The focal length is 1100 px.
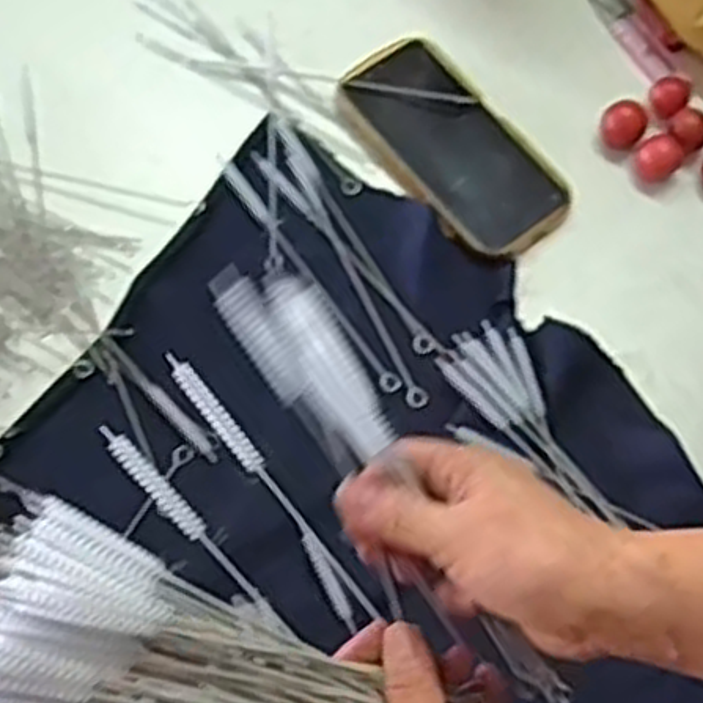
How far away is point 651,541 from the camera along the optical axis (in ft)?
1.261

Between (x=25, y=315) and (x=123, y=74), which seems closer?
(x=25, y=315)

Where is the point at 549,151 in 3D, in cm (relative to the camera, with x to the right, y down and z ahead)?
(13.0, -13.1, 73.2)

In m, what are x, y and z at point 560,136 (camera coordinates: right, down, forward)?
(0.138, -0.142, 0.737)

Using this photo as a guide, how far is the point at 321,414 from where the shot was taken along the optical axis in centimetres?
44.1

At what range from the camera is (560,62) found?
76.7cm

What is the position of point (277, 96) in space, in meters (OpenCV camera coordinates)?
(-0.049, -0.170, 0.743)

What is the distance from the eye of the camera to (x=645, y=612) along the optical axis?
1.247 ft

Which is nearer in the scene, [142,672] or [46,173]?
[142,672]

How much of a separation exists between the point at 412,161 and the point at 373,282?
8.9 centimetres

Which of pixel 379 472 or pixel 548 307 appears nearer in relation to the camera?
pixel 379 472

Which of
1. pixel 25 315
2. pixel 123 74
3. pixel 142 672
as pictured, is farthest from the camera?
pixel 123 74

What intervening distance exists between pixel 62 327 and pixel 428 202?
246 mm

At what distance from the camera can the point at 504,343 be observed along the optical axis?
0.670 metres

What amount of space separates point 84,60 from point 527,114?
0.300m

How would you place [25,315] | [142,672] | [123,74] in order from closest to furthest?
[142,672], [25,315], [123,74]

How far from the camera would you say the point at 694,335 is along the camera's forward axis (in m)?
0.693

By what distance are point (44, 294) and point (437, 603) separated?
35.3 cm

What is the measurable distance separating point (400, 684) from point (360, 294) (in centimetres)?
31.5

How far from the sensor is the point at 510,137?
73.3cm

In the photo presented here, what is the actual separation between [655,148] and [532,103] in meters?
0.087

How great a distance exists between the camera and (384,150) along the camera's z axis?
72.5cm

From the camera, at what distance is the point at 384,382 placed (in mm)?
672
